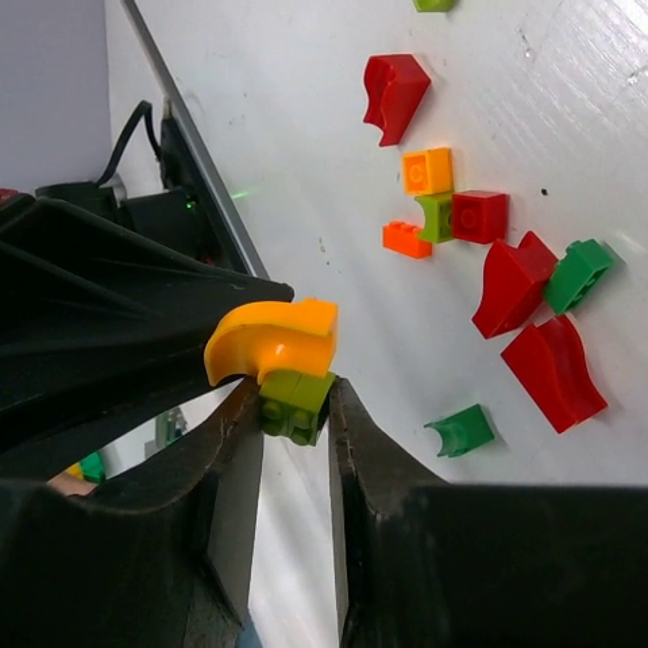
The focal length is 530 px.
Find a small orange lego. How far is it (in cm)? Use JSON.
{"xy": [427, 169], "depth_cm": 19.5}
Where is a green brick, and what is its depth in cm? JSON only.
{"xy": [579, 270], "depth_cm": 15.1}
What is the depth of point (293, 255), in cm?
33.8
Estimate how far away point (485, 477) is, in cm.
22.9
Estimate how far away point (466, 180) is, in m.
0.193
